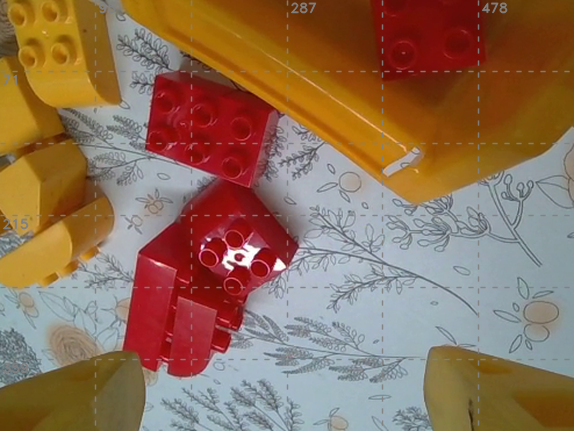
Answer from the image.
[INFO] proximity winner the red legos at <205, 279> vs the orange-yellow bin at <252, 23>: The orange-yellow bin.
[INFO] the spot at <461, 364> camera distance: 82 mm.
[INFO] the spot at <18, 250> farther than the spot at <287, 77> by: 75 mm.
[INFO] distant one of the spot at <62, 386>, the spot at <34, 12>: The spot at <34, 12>.
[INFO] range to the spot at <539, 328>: 190 mm.
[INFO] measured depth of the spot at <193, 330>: 200 mm.
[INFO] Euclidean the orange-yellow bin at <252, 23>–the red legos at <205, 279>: 110 mm.
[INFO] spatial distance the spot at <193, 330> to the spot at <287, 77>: 120 mm.
